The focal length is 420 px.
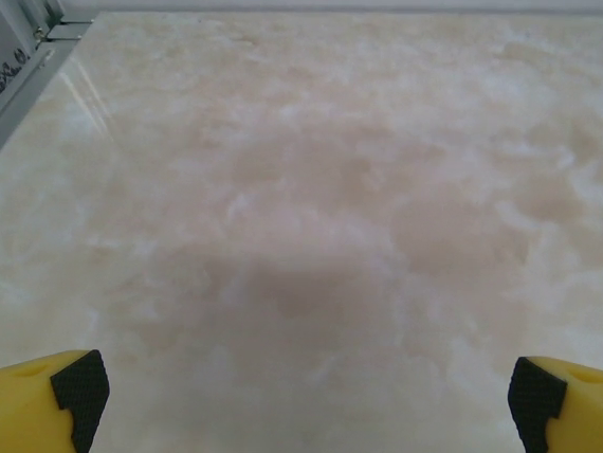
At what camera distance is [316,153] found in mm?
266

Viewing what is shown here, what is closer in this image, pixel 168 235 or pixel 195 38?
pixel 168 235

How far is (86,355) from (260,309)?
0.122m

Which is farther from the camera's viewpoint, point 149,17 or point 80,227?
point 149,17

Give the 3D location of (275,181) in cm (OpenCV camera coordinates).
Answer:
(-1.6, -2.7, 25.4)

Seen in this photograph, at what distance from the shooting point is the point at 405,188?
0.806ft

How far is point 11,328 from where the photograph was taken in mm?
208

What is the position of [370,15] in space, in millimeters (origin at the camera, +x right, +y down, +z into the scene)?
(61, -184, 359)

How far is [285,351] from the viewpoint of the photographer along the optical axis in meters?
0.194

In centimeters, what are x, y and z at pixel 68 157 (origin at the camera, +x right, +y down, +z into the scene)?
(-15.6, -4.6, 27.7)

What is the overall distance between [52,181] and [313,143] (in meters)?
0.170

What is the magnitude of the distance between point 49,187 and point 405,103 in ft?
0.795

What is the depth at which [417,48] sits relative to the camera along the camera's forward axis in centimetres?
32.7

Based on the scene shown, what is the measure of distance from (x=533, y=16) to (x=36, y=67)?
43.4 centimetres

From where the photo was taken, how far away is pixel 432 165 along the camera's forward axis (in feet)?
0.838

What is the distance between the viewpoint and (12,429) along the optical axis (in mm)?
67

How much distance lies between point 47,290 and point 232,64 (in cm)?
21.1

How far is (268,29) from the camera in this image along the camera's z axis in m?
0.354

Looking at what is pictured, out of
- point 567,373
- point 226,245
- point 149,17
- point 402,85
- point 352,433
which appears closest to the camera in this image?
point 567,373

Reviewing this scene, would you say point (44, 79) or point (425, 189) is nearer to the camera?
point (425, 189)

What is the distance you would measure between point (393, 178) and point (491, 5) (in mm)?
228

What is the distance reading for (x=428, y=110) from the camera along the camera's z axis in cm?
28.4

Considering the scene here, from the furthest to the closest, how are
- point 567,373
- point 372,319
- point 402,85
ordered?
1. point 402,85
2. point 372,319
3. point 567,373
